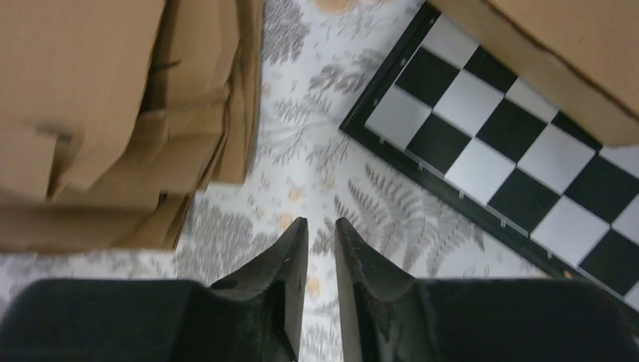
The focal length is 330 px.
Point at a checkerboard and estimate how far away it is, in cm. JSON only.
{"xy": [460, 124], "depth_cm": 23.7}
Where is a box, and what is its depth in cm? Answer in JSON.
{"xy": [564, 41], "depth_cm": 17.6}
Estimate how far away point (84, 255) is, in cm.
33.0
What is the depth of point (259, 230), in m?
0.292
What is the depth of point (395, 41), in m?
0.264
